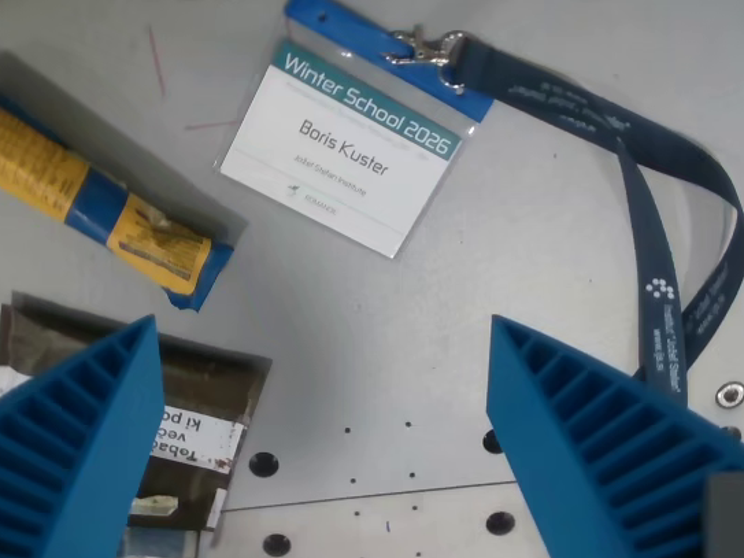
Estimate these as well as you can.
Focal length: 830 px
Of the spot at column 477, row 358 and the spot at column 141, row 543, the spot at column 477, row 358 is lower.
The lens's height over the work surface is 41.7 centimeters.
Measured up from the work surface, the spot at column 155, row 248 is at 3.2 centimeters.
